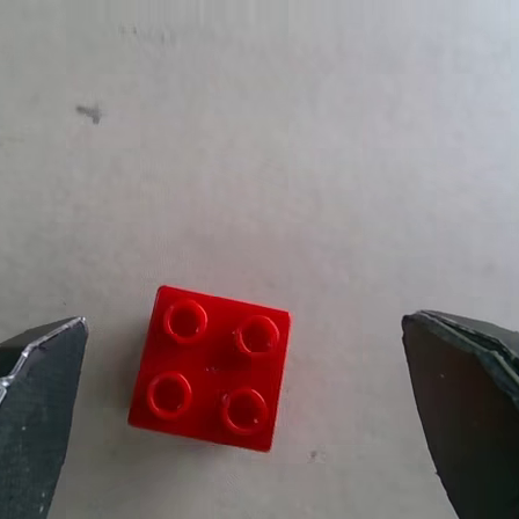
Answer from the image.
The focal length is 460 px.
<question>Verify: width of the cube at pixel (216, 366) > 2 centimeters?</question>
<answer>yes</answer>
